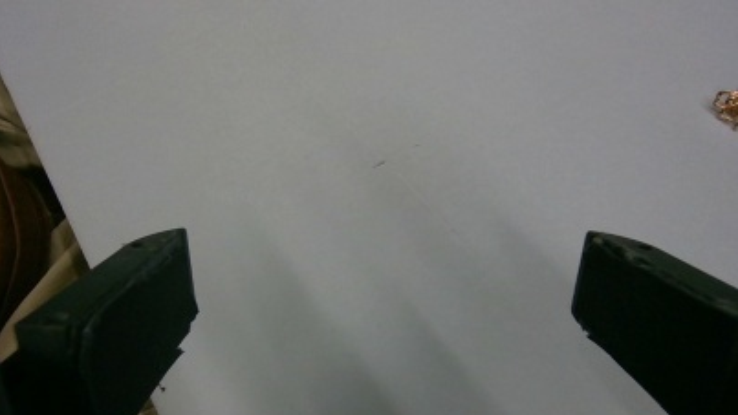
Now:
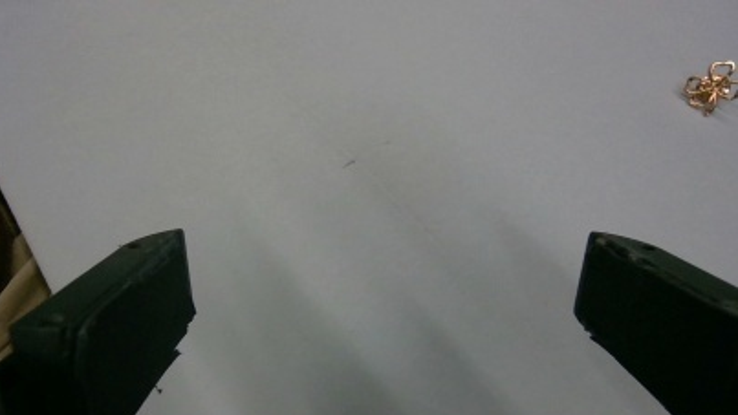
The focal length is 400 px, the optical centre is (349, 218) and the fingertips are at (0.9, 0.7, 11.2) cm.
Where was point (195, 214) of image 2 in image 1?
[228, 208]
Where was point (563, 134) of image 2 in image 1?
[589, 142]
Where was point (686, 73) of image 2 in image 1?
[716, 87]
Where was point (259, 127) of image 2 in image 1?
[292, 125]
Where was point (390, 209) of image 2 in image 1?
[418, 209]
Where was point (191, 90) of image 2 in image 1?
[228, 88]
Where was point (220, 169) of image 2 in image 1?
[254, 165]
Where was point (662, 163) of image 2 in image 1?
[688, 174]
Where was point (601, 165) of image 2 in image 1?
[627, 174]
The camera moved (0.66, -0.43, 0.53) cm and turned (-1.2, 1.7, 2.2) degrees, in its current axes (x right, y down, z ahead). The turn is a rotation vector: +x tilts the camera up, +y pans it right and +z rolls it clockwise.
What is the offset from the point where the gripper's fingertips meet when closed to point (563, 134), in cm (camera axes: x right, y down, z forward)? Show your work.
Match in image 1: (589, 142)
Lens distortion: small
Corrected for the turn = (589, 142) rotated by (1.2, -1.7, -2.2) degrees = (571, 126)
Parallax in x = 571 - 563 = 8 px, too small to triangulate
Estimated depth ~ 16.7 cm
Right of the camera = (x - centre x) * depth / focal length = (563 - 349) * 16.7 / 400 = 8.9 cm
Down from the camera = (y - centre y) * depth / focal length = (134 - 218) * 16.7 / 400 = -3.5 cm
From the fingertips = (right, down, depth) - fingertips = (8.9, -3.5, 16.7) - (0.9, 0.7, 11.2) = (8.0, -4.2, 5.5) cm
Between the fingers? no
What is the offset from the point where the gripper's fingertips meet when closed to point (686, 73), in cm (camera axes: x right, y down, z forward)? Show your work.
Match in image 1: (716, 87)
Lens distortion: small
Corrected for the turn = (716, 87) rotated by (1.2, -1.7, -2.2) degrees = (692, 68)
Parallax in x = 692 - 686 = 6 px, too small to triangulate
Estimated depth ~ 17.9 cm
Right of the camera ~ 15.3 cm
Down from the camera ~ -6.6 cm
From the fingertips = (right, down, depth) - fingertips = (15.3, -6.6, 17.9) - (0.9, 0.7, 11.2) = (14.4, -7.3, 6.7) cm
Between the fingers? no
